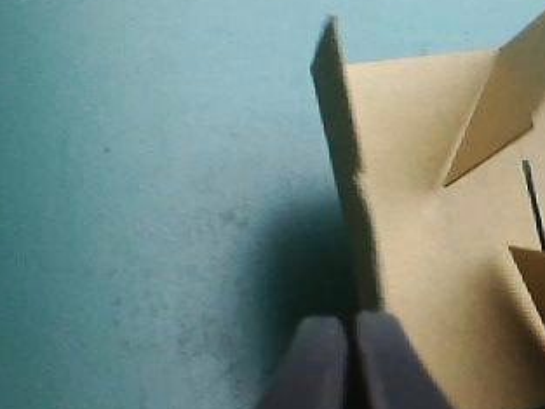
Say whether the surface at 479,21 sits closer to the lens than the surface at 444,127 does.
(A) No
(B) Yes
A
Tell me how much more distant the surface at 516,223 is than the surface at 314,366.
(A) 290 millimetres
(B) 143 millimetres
A
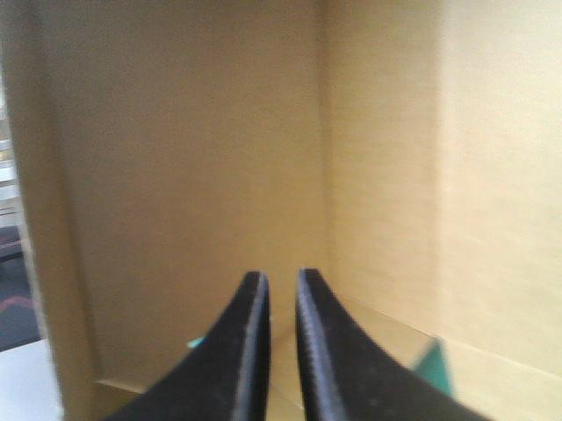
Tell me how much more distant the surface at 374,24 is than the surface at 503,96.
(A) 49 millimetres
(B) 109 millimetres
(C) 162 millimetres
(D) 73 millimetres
A
